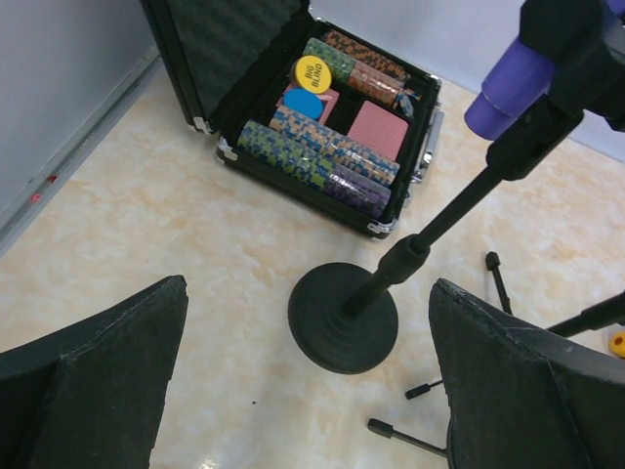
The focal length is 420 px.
The camera's distance to the surface at (269, 286) comes out to four hundred eight millimetres.
The straight-line distance between the round-base stand seen at (342, 317) and the surface at (269, 286) is seventy-six millimetres.
Depth-wise, of the surface at (604, 126) and the round-base stand seen at (342, 317), the nearer is the round-base stand seen at (342, 317).
